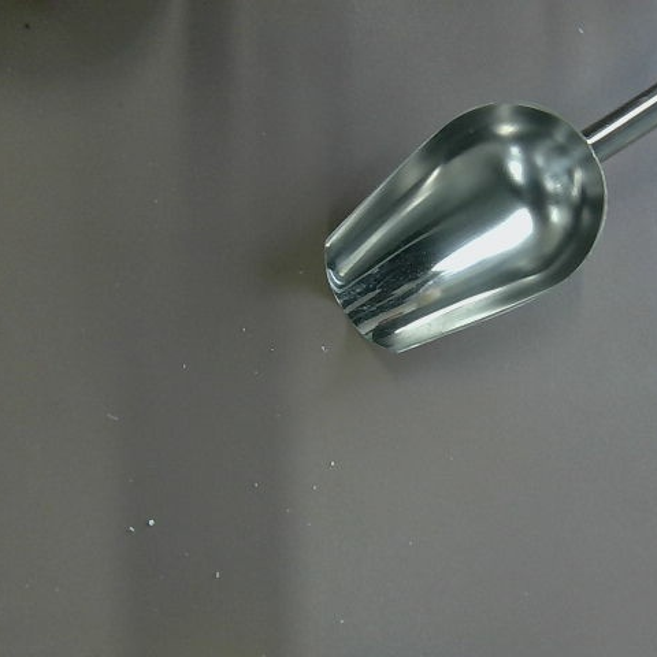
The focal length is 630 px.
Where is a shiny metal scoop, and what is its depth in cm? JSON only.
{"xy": [489, 215], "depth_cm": 32.0}
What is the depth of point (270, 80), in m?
0.344
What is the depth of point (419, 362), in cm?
34.9
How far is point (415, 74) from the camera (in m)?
0.348
